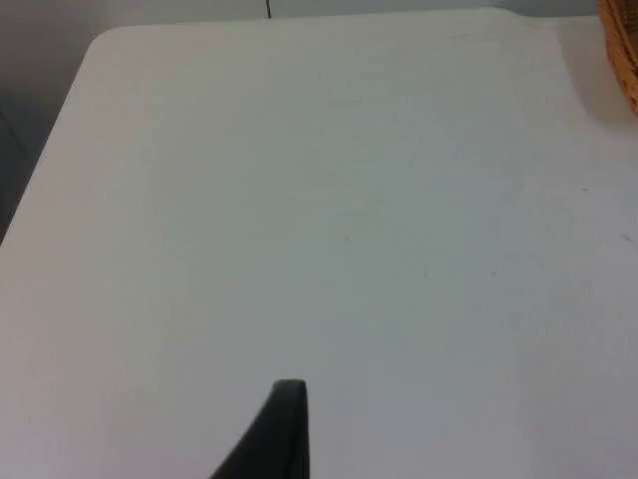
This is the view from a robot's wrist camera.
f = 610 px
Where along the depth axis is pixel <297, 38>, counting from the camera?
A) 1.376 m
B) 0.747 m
B
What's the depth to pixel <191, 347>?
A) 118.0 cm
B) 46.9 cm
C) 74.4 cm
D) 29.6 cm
B
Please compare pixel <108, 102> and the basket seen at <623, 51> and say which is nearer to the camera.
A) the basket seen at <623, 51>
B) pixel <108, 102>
A
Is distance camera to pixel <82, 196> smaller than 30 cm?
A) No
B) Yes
A
